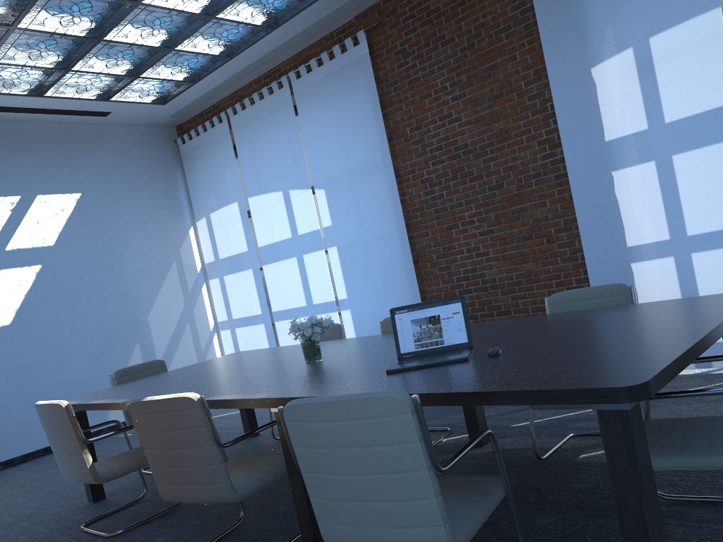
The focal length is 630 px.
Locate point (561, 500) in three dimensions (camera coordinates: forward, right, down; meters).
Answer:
(3.09, 0.99, 1.01)

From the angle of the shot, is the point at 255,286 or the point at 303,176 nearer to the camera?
the point at 303,176

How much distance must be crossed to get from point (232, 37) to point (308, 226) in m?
2.23

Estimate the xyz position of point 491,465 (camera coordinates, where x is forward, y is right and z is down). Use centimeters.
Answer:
(379, 78, 103)

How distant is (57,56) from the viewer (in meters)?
6.13

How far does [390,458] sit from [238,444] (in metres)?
4.08

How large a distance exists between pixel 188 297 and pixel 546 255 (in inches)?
210

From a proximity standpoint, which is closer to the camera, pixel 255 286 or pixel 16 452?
pixel 16 452

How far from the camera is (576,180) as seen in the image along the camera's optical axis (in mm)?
5262

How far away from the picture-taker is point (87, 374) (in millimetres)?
7801

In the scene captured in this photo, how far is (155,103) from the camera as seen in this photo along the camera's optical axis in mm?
8041

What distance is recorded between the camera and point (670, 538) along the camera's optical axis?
2508 millimetres

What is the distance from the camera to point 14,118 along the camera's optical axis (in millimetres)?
7492

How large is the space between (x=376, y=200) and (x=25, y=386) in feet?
15.1

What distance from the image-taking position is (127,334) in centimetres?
824

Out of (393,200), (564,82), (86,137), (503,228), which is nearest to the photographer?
(564,82)

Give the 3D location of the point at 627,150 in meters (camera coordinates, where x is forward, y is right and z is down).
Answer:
(4.95, 2.10, -1.15)

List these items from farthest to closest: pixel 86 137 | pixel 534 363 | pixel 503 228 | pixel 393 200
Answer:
1. pixel 86 137
2. pixel 393 200
3. pixel 503 228
4. pixel 534 363

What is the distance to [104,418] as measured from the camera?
788 centimetres

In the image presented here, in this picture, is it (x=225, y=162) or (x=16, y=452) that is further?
(x=225, y=162)

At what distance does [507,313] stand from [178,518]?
3480mm

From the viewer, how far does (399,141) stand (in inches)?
257

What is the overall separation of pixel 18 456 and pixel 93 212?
3112 mm
